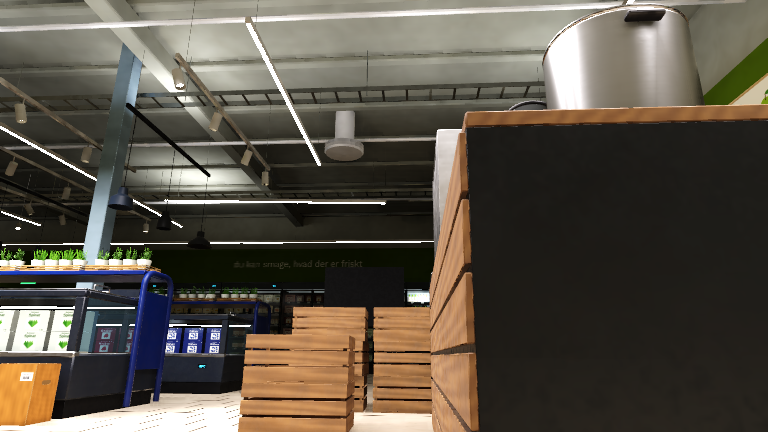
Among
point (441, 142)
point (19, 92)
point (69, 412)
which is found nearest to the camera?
point (441, 142)

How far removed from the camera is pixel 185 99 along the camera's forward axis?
6.24m

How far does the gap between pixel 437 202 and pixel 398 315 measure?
1.65m

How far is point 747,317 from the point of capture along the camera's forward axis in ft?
2.55

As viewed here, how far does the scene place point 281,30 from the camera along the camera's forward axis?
5.89 meters

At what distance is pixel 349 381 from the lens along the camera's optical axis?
9.118ft

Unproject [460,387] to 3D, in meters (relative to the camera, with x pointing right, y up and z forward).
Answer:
(0.150, -0.336, 0.930)

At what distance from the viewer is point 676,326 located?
0.78 metres

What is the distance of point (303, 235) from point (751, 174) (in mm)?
12915

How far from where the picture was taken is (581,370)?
2.529 ft

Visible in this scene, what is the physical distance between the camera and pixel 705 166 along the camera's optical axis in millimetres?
854

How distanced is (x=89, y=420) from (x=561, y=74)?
355.1 centimetres

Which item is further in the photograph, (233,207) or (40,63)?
(233,207)

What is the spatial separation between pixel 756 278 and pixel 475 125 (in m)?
0.54

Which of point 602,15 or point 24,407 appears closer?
point 602,15

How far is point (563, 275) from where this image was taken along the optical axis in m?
0.82

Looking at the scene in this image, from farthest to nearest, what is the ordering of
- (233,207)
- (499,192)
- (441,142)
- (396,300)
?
(233,207)
(396,300)
(441,142)
(499,192)

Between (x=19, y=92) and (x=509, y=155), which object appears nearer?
(x=509, y=155)

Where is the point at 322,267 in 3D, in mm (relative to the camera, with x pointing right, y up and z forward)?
(-1701, -1425, 13108)

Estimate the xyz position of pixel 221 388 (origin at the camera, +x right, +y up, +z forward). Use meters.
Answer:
(-1.848, -1.962, 5.388)

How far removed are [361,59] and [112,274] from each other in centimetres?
399.6

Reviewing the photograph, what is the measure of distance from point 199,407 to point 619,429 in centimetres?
396.9

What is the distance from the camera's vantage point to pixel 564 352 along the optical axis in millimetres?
780
